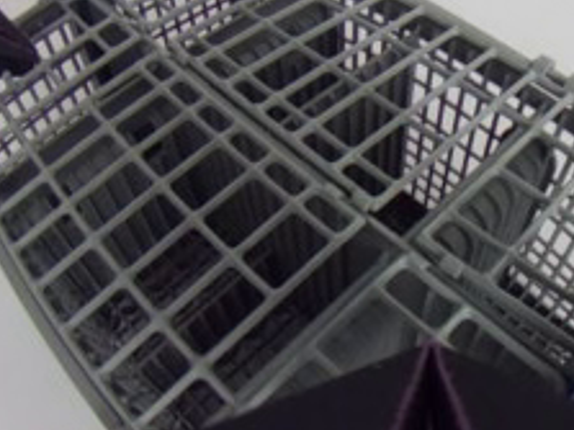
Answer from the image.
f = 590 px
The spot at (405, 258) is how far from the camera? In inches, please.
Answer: 4.6
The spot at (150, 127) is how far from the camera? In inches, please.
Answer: 6.0
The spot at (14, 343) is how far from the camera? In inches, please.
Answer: 10.1
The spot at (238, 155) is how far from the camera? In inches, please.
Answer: 5.3
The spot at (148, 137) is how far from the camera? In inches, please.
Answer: 5.5
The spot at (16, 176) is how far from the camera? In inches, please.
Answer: 5.6
